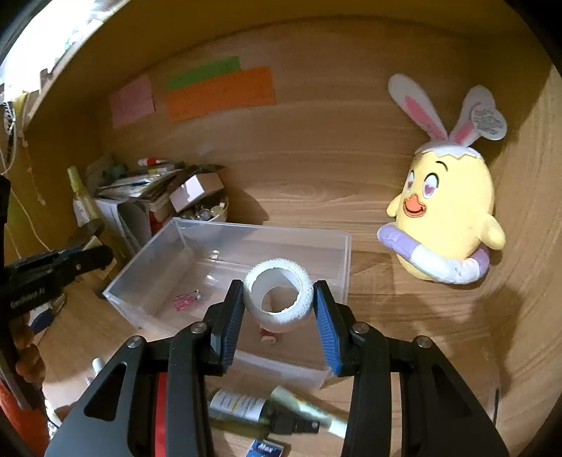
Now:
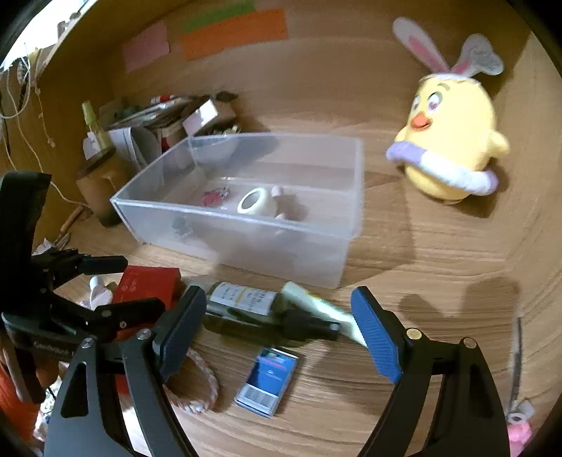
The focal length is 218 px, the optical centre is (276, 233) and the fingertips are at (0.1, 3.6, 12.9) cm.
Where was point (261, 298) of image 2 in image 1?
[253, 406]
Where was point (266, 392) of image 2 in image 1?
out of view
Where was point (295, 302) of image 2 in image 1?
[282, 403]
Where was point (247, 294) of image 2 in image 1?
[241, 402]
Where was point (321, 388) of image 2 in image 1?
out of view
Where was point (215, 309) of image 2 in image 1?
[214, 415]
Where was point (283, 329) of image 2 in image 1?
[272, 427]
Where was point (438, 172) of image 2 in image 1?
[429, 270]
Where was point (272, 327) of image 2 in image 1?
[263, 425]
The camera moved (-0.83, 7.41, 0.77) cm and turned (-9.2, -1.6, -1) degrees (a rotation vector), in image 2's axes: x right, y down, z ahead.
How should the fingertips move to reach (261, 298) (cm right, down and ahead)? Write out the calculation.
In image 1: (253, 406)
Lens distortion: too large to triangulate
Depth by eye ≈ 14.0 cm
Right of the camera = (x − centre x) × depth ÷ focal length = (261 − 276) × 14.0 ÷ 218 = -1.0 cm
Down from the camera = (y − centre y) × depth ÷ focal length = (298 − 233) × 14.0 ÷ 218 = 4.2 cm
From the fingertips = (right, down, depth) − fingertips = (-1.0, 4.2, 14.0) − (0.1, 3.6, 12.9) = (-1.1, 0.6, 1.1) cm
Would closing now pinch that exact spot? maybe
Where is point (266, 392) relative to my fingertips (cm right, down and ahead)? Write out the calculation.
In image 1: out of view, so can't triangulate
Depth by eye ≈ 12.0 cm
Right of the camera ≈ -0.7 cm
Down from the camera ≈ 10.9 cm
From the fingertips = (right, down, depth) − fingertips = (-0.7, 10.9, 12.0) − (0.1, 3.6, 12.9) = (-0.8, 7.3, -0.9) cm
Would closing now pinch that exact spot? no
